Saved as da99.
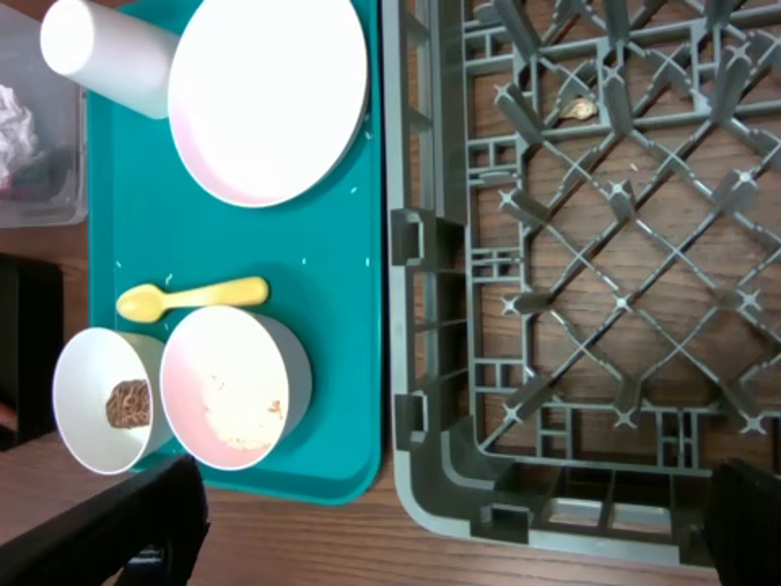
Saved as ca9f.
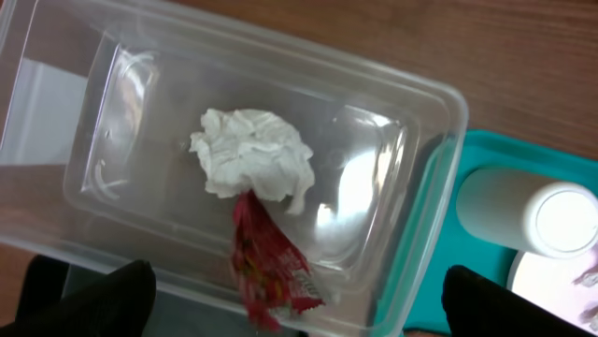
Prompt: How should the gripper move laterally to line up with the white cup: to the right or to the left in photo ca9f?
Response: Right

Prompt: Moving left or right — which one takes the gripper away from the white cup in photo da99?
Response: Right

